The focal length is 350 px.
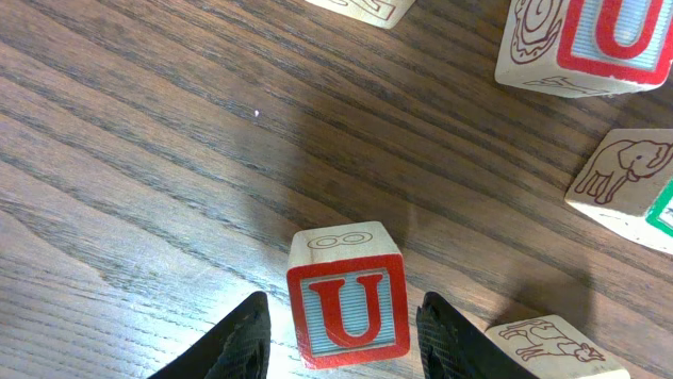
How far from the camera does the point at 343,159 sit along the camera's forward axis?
0.11 m

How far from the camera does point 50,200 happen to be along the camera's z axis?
110mm

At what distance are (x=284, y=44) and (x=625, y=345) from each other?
168mm

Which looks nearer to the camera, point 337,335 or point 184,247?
point 337,335

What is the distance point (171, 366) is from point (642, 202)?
0.395 ft

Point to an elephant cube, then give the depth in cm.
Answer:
(626, 180), 10.0 cm

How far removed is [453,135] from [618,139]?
53mm

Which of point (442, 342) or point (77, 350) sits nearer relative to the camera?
point (442, 342)

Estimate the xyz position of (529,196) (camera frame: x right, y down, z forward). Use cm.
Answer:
(6.7, 0.2, 11.9)

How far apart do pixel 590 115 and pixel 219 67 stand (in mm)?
122

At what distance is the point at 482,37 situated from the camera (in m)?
0.11

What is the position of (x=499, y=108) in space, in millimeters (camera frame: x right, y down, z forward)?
(54, -27, 113)

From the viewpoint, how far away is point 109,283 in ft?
0.38

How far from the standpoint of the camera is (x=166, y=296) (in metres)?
0.12

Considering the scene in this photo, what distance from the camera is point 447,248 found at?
0.12 meters

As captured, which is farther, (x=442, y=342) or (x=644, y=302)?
(x=644, y=302)

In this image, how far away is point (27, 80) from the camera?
0.339ft

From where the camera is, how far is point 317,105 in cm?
10.9
